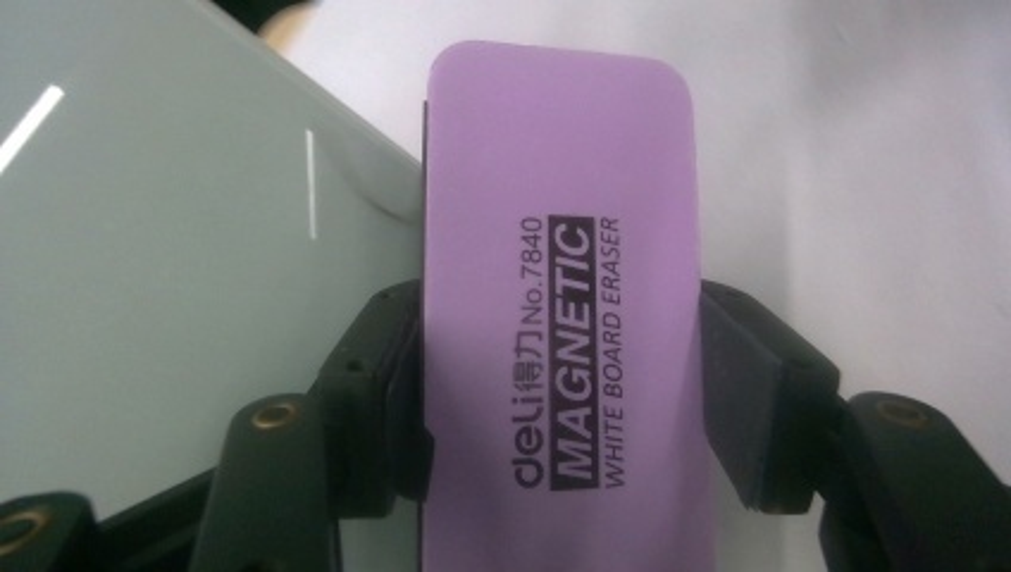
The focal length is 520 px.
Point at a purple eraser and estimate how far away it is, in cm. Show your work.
Position in the image: (571, 487)
Edge pixels: (425, 307), (695, 307)
Apparent size = 695 - 425 = 270 px
Actual size ≈ 4.3 cm
Depth = focal length · actual size / apparent size = 520 · 4.3 / 270 = 8.3 cm
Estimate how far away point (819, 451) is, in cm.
6.4
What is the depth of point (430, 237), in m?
0.08
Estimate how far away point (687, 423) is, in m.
0.08
